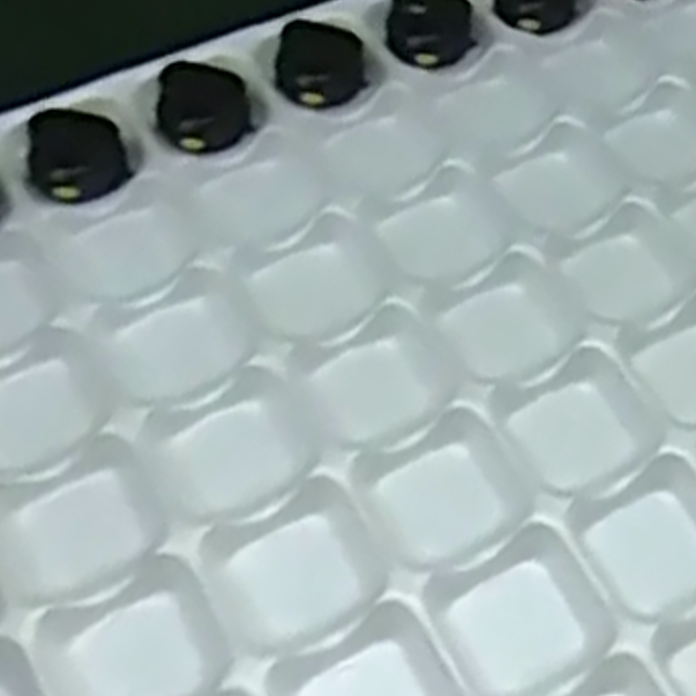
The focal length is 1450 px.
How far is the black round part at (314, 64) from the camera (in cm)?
51.3
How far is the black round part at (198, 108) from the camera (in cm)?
49.5
